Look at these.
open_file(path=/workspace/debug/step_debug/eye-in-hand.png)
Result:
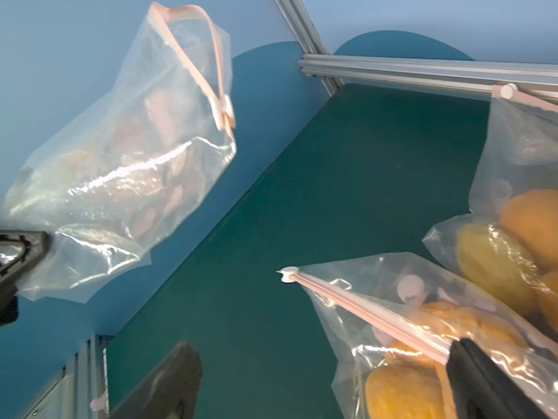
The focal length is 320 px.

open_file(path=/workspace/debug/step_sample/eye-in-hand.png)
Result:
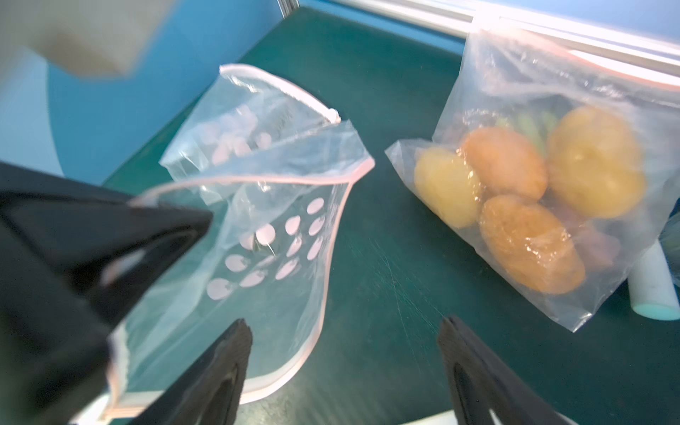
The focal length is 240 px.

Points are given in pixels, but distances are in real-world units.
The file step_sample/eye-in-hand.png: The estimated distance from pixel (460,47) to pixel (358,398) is 45 cm.
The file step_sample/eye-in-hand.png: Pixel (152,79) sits 44 cm from the camera.
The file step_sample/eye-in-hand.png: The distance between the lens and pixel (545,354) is 21 cm.
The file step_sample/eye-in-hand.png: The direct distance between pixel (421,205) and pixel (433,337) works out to 13 cm.
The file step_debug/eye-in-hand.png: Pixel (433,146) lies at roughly 45 cm from the camera.
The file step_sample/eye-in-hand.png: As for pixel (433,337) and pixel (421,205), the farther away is pixel (421,205).
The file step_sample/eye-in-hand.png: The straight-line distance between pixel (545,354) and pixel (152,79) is 67 cm.
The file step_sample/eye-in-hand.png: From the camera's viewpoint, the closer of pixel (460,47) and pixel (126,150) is pixel (460,47).
